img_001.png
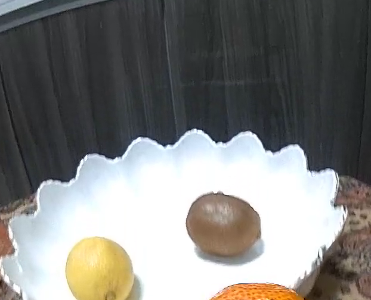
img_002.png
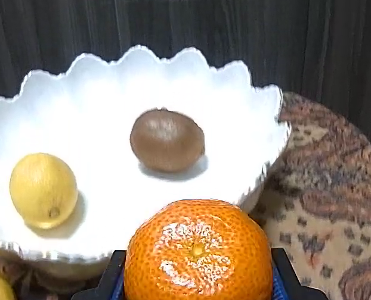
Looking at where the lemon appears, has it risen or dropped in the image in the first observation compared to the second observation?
Dropped.

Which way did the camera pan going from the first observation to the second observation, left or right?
Right.

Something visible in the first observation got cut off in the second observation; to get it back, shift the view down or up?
Up.

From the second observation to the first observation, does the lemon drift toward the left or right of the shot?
Right.

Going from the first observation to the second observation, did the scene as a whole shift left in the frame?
Yes.

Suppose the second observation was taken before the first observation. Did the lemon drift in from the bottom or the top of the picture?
The top.

